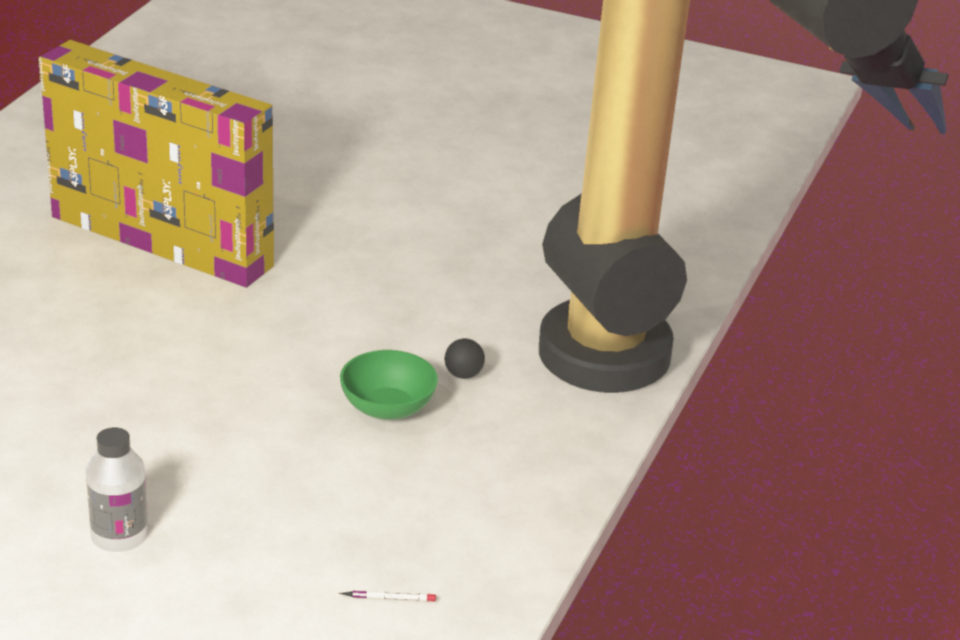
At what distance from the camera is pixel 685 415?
11.389 feet

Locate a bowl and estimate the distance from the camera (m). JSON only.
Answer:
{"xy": [388, 383], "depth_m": 2.086}

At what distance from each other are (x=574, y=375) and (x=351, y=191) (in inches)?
18.28

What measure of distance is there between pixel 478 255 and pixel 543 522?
0.48 m

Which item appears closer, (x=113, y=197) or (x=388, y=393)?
(x=388, y=393)

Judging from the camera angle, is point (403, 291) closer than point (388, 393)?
No

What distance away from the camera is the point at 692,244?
7.742 feet

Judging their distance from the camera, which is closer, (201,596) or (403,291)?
(201,596)

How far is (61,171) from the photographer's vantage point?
229.5cm

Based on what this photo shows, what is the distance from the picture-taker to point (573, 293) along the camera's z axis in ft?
6.83

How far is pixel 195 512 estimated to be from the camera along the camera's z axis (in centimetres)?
190.8

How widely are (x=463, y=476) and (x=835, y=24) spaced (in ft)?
1.84

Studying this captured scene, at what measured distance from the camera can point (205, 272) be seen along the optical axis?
225.5cm

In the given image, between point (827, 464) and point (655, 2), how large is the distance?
1635 millimetres

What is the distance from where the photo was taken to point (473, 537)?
6.223 feet

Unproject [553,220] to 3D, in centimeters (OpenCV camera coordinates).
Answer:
(7.7, -10.4, 210.1)

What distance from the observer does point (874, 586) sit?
3121mm

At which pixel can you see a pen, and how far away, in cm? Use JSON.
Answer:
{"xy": [390, 595], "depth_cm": 181.4}

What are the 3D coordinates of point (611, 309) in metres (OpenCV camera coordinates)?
(0.133, -0.011, 2.045)
